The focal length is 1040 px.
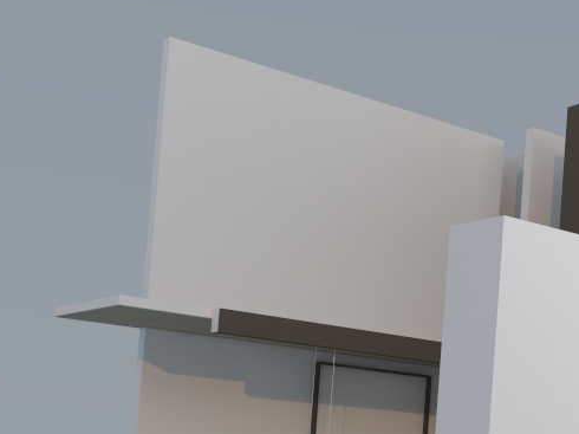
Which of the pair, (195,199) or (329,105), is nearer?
(195,199)

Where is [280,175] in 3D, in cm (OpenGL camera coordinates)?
(-11, 54, -1422)

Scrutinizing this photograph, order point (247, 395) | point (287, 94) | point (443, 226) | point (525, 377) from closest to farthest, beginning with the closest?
point (525, 377)
point (247, 395)
point (287, 94)
point (443, 226)

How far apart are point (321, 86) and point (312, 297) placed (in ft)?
9.41

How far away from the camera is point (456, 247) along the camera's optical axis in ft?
20.6

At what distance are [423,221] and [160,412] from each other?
16.2 feet

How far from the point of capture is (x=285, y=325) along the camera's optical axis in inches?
459

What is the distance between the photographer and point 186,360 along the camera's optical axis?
43.1 feet

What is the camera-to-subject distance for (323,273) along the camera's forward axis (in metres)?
14.3

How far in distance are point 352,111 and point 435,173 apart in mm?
1615

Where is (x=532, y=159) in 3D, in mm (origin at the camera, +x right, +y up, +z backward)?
(3571, 864, -15509)

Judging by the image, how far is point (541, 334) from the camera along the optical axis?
6016mm

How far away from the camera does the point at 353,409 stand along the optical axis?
14263 mm

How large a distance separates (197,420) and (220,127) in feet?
12.3

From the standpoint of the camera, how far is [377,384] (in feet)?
47.6

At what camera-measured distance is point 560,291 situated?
6.14 metres

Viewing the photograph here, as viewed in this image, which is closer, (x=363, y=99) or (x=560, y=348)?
(x=560, y=348)

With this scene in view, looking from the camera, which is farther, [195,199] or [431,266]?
[431,266]

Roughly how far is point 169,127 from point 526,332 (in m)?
8.23

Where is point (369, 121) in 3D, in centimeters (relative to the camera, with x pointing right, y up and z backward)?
(113, 133, -1509)

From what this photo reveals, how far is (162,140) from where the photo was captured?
1341 cm

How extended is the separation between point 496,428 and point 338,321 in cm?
863

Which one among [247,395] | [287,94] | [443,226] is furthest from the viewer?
[443,226]
